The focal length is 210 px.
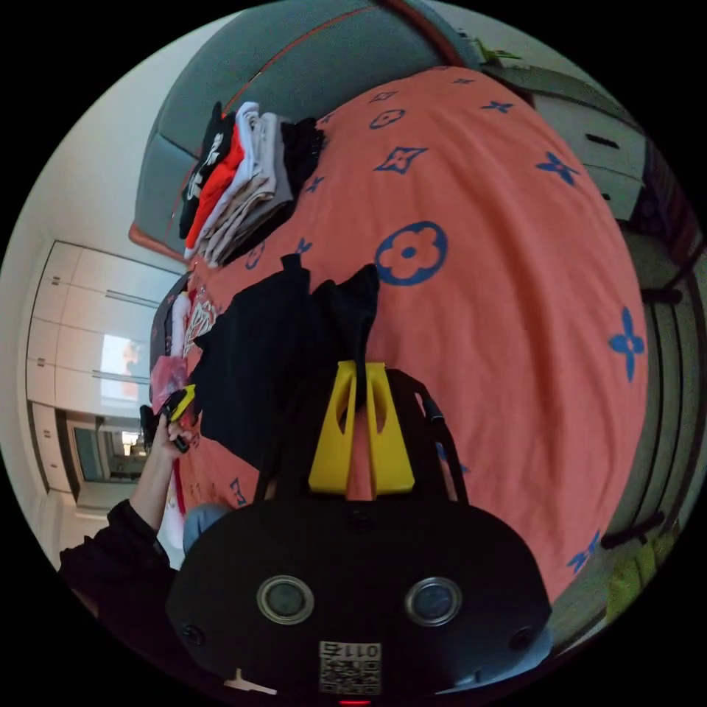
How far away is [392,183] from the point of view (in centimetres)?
19.6

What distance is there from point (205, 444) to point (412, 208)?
69.0 centimetres

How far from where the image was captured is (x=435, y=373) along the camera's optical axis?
0.15m

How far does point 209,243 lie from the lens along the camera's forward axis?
407 mm

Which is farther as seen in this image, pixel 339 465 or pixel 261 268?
pixel 261 268

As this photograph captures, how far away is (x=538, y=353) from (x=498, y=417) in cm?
5.0

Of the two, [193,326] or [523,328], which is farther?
[193,326]

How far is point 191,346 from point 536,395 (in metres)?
0.95

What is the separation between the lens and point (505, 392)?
0.12 m

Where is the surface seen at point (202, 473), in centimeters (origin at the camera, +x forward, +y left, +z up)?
(48.2, 47.8, -35.1)

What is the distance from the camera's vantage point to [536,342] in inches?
4.14

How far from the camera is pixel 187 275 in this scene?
0.82 m

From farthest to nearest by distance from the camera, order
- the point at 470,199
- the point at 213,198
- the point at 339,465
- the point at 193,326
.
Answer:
the point at 193,326
the point at 213,198
the point at 470,199
the point at 339,465

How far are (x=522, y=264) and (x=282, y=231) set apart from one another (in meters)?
0.39

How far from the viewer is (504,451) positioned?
110mm

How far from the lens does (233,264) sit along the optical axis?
48.0 cm

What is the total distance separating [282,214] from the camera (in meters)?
0.34

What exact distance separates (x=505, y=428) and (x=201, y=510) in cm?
55.6

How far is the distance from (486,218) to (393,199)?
11.2 cm

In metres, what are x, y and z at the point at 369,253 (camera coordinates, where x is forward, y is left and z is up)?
(0.204, -0.015, 0.113)

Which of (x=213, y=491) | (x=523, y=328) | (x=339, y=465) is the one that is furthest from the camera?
(x=213, y=491)

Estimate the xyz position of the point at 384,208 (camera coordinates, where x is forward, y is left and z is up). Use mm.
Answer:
(199, -34, 173)

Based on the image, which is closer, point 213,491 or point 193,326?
point 213,491
